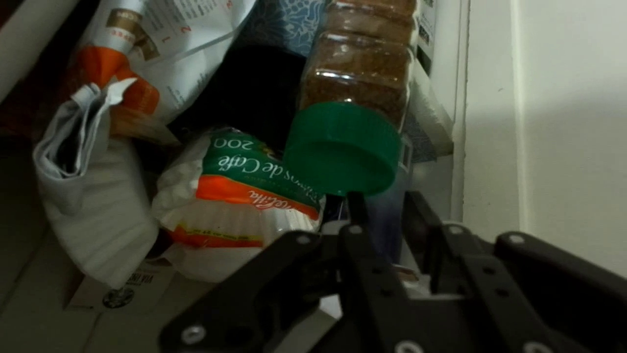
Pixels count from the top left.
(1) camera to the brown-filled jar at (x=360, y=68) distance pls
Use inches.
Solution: approx. 7.4 in
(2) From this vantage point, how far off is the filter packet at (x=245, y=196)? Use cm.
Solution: approx. 21.7 cm
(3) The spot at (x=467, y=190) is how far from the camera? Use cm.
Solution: approx. 29.4 cm
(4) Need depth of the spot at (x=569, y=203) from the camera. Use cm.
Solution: approx. 23.6 cm
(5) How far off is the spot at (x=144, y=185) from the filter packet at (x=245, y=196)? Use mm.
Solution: approx. 86 mm
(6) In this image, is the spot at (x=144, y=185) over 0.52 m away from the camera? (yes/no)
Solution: no
